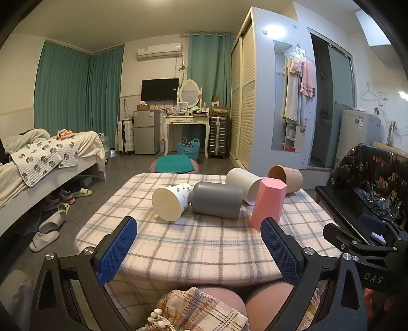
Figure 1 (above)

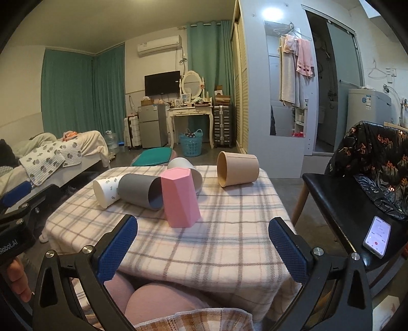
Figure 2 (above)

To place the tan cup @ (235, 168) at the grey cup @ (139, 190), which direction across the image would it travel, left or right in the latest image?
Left.
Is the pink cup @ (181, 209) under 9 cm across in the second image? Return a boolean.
True
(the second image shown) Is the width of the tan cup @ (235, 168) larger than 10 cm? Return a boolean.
False
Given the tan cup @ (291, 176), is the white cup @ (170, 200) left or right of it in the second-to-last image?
Left.
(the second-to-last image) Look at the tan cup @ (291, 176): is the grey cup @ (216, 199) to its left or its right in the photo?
Left.
